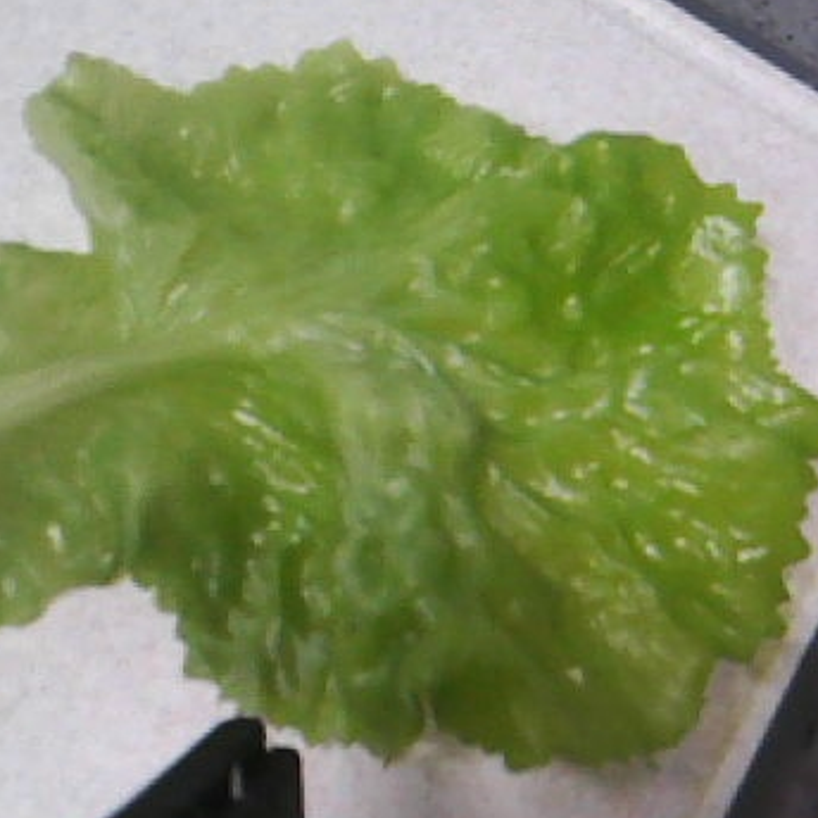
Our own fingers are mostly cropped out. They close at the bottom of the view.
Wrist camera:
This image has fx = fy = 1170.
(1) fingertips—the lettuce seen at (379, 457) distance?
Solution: about 2.3in
